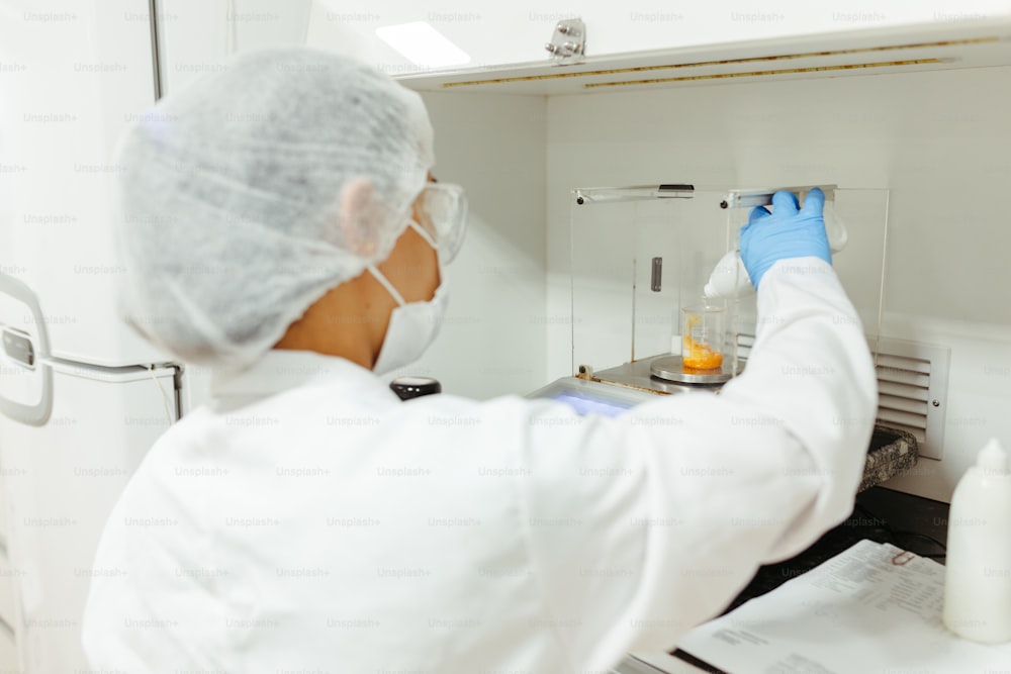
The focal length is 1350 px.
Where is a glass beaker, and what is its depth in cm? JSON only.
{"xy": [703, 338], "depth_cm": 158.2}
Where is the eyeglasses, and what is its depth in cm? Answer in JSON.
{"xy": [443, 217], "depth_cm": 109.3}
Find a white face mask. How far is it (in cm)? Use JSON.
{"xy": [410, 323], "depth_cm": 108.7}
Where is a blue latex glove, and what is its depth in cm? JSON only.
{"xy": [784, 233], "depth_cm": 122.3}
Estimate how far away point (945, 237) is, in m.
1.44
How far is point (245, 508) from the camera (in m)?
0.99
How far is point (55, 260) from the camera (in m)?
1.58
